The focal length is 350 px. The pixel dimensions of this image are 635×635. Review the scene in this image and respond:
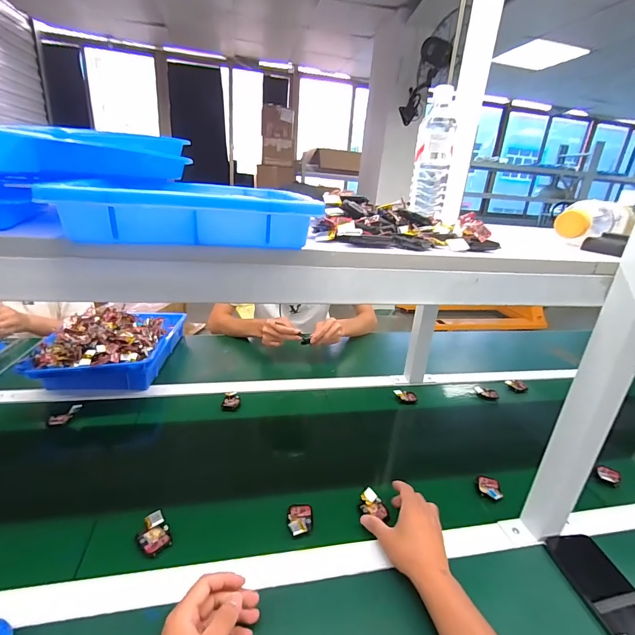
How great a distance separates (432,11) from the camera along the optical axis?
196.9 centimetres

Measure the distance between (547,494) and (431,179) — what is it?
0.52m

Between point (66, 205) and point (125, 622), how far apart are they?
1.569ft

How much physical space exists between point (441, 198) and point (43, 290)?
0.59 metres

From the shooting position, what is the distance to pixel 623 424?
128.3 cm

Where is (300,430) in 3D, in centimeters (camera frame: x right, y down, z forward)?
(-5.4, 36.0, 112.0)

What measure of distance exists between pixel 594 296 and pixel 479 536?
384mm

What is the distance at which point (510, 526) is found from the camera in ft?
1.75

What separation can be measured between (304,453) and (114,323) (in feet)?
2.18

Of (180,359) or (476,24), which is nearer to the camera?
(476,24)

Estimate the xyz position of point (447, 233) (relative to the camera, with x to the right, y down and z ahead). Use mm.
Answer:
(157, -102, 426)

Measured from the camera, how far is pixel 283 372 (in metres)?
1.01

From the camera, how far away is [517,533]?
1.726 ft

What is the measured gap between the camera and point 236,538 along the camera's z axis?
50.6cm

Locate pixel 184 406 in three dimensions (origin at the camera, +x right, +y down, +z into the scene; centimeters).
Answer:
(-29.0, 19.3, 76.2)

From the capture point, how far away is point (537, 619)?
1.386 feet

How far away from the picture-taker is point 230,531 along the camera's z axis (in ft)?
1.67

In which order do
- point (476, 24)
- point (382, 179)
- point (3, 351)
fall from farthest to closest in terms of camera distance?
1. point (382, 179)
2. point (3, 351)
3. point (476, 24)

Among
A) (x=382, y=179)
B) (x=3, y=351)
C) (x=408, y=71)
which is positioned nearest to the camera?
(x=3, y=351)

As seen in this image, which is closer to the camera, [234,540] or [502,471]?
[234,540]

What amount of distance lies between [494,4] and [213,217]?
698 mm

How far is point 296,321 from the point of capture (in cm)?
123.3

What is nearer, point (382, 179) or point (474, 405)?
point (474, 405)
